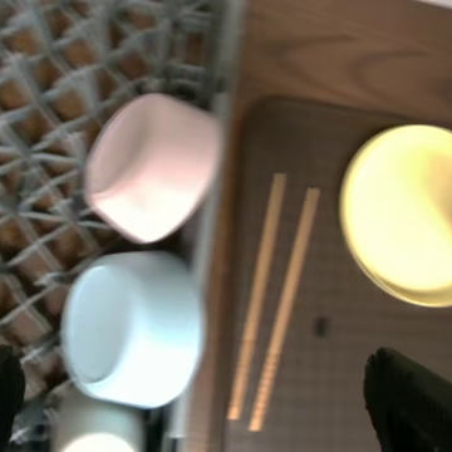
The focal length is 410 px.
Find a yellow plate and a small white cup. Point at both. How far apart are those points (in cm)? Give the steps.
Yellow plate: pixel (427, 217), depth ~ 42.5 cm
Small white cup: pixel (153, 161), depth ~ 27.3 cm
Gap across the image ~ 27.6 cm
Depth gap = 42.5 - 27.3 = 15.2 cm
Straight-line distance = sqrt(gap across the image**2 + depth gap**2) = sqrt(27.6**2 + 15.2**2) = 31.5 cm
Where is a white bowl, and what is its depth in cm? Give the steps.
Pixel: (133, 322)
Opposite edges: (133, 252), (133, 404)
Apparent span = 404 - 252 = 152 px
Real span ~ 10.4 cm
Distance from the camera = focal length * real span / apparent span = 410 * 10.4 / 152 = 28.1 cm
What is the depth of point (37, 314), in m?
0.358
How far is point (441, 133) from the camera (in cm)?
42.4
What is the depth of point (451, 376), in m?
0.409
